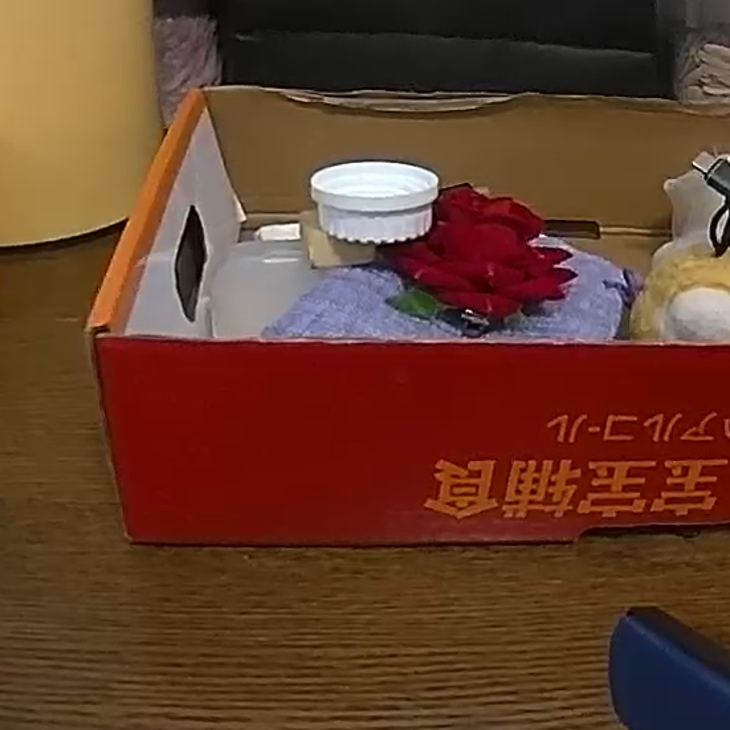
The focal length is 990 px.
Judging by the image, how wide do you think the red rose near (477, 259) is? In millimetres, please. Around 43 mm.
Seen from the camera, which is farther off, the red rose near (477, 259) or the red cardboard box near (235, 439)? The red rose.
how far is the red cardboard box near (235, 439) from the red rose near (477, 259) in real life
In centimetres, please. Around 10.5 cm.
